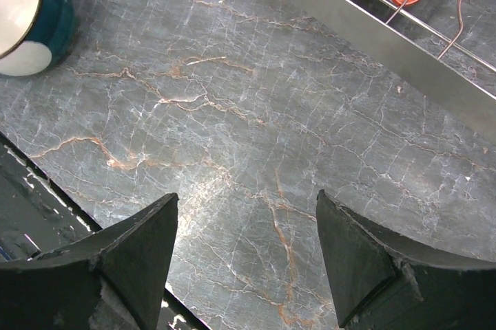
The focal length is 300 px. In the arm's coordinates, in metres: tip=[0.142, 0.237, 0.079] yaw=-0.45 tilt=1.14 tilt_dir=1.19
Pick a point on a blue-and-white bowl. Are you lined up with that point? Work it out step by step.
Blue-and-white bowl: pixel (16, 32)
Going straight down, the gripper lands at: (261, 212)
Error right in the picture: about -0.171 m
Error up in the picture: about 0.125 m
Picture right, in the arm's axes = (cos(yaw), sin(yaw)) = (cos(-0.45), sin(-0.45)) = (0.900, -0.435)
Picture up, in the arm's axes = (-sin(yaw), cos(yaw)) = (0.435, 0.900)
Move = error right * picture right + error up * picture up = -0.171 * (0.900, -0.435) + 0.125 * (0.435, 0.900) = (-0.100, 0.187) m
Goal = tip + move = (0.142, 0.237) + (-0.100, 0.187) = (0.042, 0.424) m
Distance to move = sqrt((-0.100)^2 + 0.187^2) = 0.212 m
Lined up (within 0.02 m)? 0.212 >= 0.02, so no
